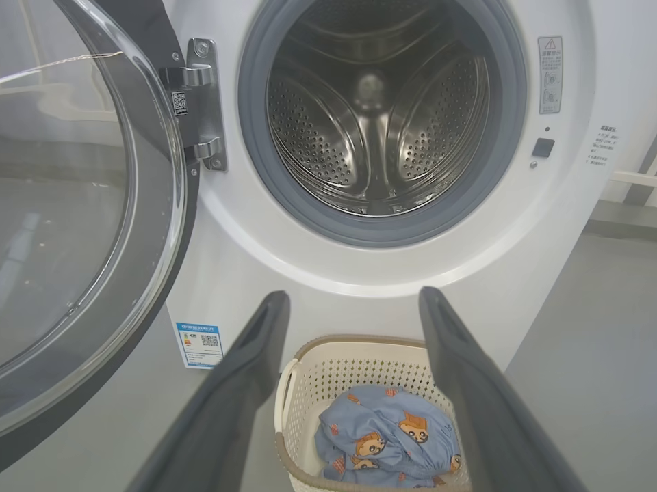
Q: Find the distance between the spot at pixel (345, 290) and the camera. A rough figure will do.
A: The camera is 0.50 m from the spot at pixel (345, 290).
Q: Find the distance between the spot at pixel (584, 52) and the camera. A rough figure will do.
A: The camera is 0.31 m from the spot at pixel (584, 52).
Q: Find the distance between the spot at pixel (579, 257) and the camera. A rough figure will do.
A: The camera is 1.02 m from the spot at pixel (579, 257).
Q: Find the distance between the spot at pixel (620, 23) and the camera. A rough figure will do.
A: The camera is 0.28 m from the spot at pixel (620, 23).
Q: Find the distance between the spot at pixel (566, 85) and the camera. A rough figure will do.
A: The camera is 0.33 m from the spot at pixel (566, 85).
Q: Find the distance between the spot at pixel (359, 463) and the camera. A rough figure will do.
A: The camera is 0.44 m from the spot at pixel (359, 463).
